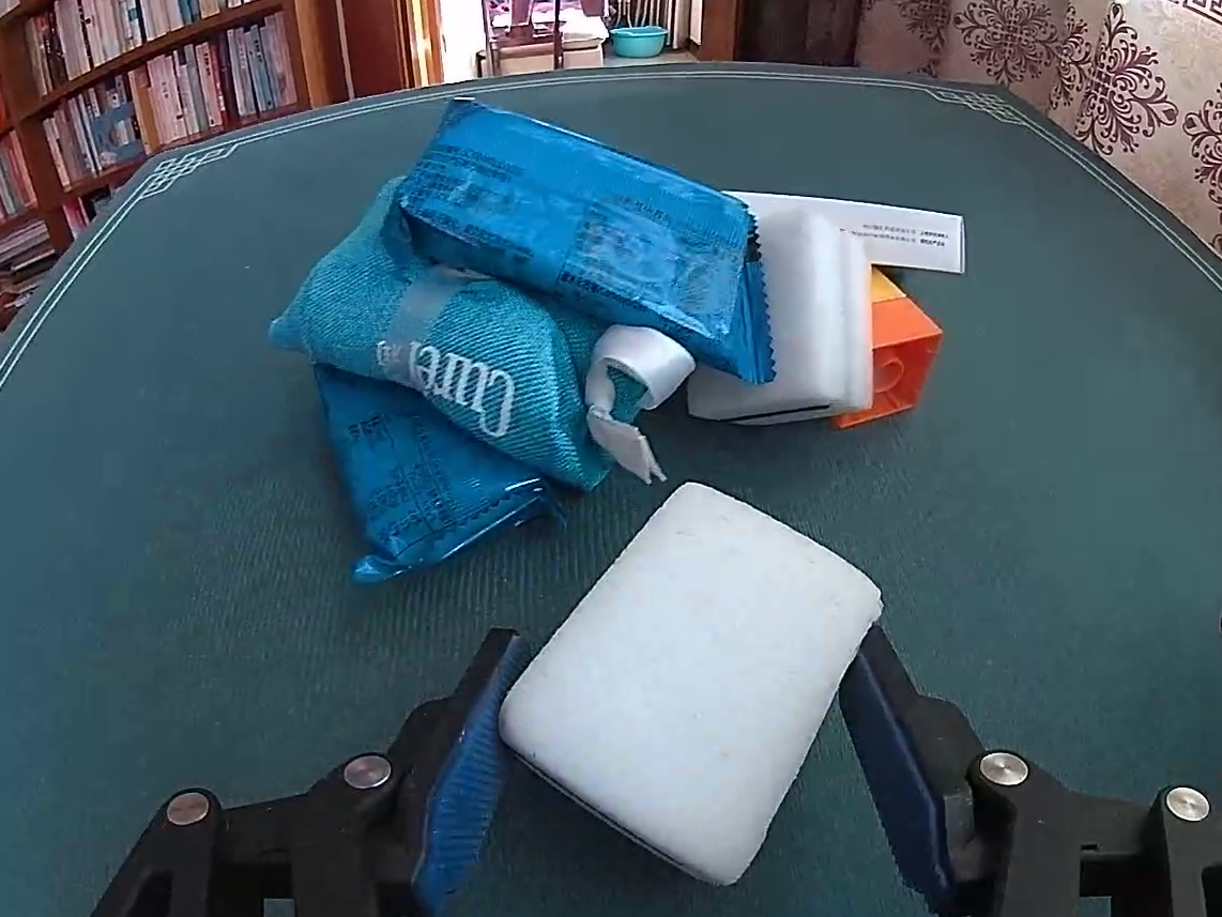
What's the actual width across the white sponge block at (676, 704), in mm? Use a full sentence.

The physical width of the white sponge block at (676, 704) comes out to 43mm.

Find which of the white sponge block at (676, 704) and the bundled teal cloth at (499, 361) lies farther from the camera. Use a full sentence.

Between the bundled teal cloth at (499, 361) and the white sponge block at (676, 704), the one that lies farther from the camera is the bundled teal cloth.

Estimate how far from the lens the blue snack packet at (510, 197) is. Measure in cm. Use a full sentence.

Relative to the camera, the blue snack packet at (510, 197) sits at a depth of 13.9cm.

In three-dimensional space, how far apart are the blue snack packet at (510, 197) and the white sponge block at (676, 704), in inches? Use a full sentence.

distance from the blue snack packet at (510, 197) to the white sponge block at (676, 704) is roughly 4.5in

